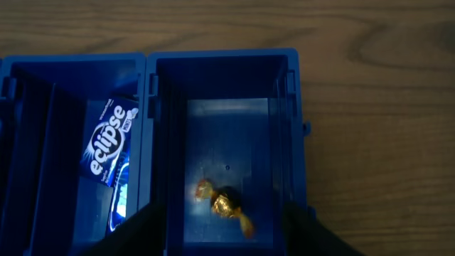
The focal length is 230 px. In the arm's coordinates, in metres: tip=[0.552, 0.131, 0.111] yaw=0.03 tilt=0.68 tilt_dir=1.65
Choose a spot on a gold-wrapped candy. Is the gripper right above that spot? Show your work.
Gold-wrapped candy: pixel (227, 201)
Where the gripper would land: (232, 187)
Error right in the image ≈ -0.003 m
Error up in the image ≈ -0.012 m
Image right, in the arm's axes = (cos(yaw), sin(yaw)) = (cos(0.03), sin(0.03)) = (1.000, 0.030)
Image up, in the arm's axes = (-sin(yaw), cos(yaw)) = (-0.030, 1.000)
Move = error right × image right + error up × image up = -0.003 × (1.000, 0.030) + (-0.012) × (-0.030, 1.000) = (-0.003, -0.012) m
Target = tip + move = (0.552, 0.131) + (-0.003, -0.012) = (0.549, 0.119) m
Length of the move = √((-0.003)² + (-0.012)²) = 0.012 m
Lined up (within 0.02 m)? 0.012 < 0.02, so yes
